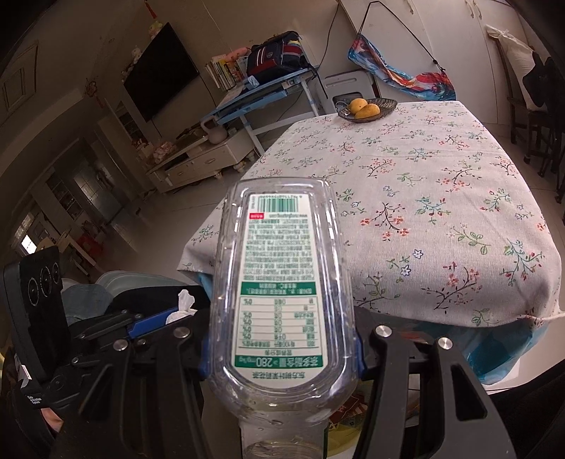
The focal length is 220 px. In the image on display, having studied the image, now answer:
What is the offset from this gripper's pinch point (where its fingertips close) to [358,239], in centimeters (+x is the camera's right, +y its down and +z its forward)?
(7.1, -3.4, 6.8)

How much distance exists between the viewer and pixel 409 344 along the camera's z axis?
0.063 m

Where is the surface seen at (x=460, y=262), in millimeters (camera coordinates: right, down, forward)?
(140, 20, 127)

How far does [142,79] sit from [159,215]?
1.663m

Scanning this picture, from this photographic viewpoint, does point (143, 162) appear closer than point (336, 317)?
No

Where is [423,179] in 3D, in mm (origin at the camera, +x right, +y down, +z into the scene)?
(168, -68, 214)

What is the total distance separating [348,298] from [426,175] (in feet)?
0.747

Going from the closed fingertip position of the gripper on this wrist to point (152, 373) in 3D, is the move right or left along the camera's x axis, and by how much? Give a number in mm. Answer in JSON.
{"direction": "left", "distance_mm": 48}

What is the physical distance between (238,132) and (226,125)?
17.8 cm

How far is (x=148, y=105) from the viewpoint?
6.114 ft

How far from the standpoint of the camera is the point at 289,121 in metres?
1.397

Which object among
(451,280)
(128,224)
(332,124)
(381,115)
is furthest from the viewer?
(128,224)

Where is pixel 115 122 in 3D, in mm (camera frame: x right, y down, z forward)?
(-2774, -1898, 2415)

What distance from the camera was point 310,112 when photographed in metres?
1.290

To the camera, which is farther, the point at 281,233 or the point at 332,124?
the point at 332,124

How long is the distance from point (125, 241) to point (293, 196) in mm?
3111

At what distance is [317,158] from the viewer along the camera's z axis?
366 mm

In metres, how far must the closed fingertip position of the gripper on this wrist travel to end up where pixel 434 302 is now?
0.132

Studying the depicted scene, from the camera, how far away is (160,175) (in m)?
2.334

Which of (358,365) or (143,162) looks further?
(143,162)

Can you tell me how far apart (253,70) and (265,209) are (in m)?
1.298

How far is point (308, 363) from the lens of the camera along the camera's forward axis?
6.1 centimetres

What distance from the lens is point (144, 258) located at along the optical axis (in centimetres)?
162.7

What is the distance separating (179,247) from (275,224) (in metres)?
1.514

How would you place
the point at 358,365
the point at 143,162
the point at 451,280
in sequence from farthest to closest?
the point at 143,162 > the point at 451,280 > the point at 358,365

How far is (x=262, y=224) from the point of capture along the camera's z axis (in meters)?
0.086

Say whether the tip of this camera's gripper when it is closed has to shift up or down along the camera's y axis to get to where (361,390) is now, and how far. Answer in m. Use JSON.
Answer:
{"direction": "down", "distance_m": 0.297}
